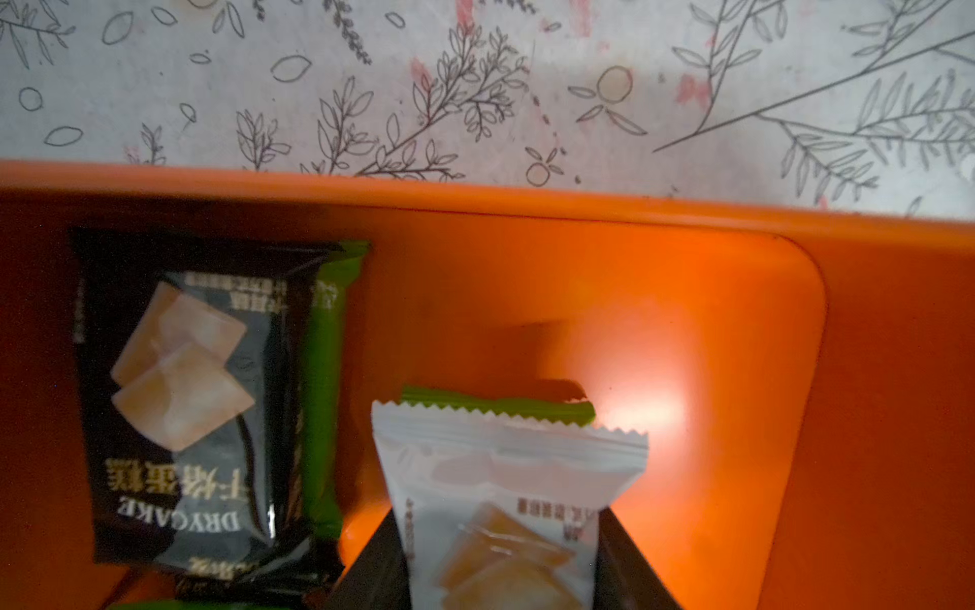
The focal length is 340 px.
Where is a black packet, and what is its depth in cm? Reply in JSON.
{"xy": [191, 310], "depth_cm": 6.7}
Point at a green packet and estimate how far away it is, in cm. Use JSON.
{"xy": [336, 276], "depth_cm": 8.1}
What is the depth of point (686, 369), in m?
0.095
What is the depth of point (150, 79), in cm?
8.9
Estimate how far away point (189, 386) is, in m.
0.069
